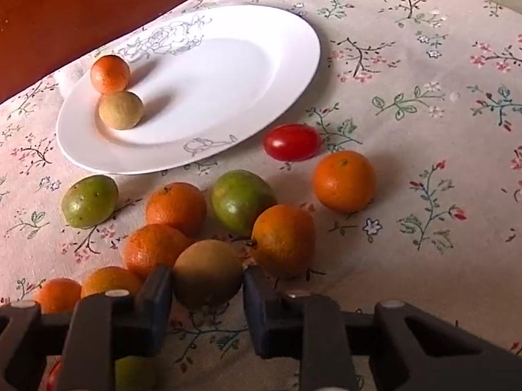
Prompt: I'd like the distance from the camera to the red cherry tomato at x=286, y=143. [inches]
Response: 8.9 in

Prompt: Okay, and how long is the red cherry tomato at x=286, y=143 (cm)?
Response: 3.1 cm

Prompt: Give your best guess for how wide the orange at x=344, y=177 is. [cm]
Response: 3.0 cm

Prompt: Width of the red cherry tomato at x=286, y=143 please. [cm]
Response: 2.0 cm

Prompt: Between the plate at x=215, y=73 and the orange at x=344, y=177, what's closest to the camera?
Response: the orange

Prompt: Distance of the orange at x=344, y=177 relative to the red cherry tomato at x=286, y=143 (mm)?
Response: 48 mm

